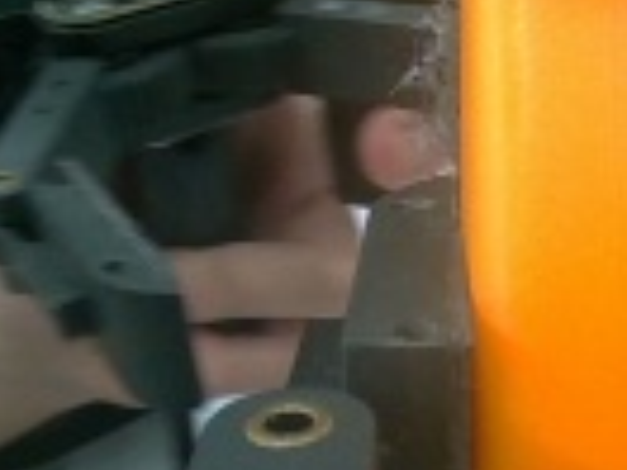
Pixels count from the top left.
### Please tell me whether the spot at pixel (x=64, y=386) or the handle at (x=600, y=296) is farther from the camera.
The spot at pixel (x=64, y=386), I'd say.

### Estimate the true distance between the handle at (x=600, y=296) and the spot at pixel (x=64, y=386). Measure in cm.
My estimate is 27.4 centimetres.

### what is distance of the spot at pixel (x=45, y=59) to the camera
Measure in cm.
It's roughly 22.2 centimetres from the lens.

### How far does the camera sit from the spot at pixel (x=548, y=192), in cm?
Depth: 7.5 centimetres.

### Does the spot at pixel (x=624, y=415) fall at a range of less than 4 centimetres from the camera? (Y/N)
N

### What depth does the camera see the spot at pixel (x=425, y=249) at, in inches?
Looks like 3.5 inches.

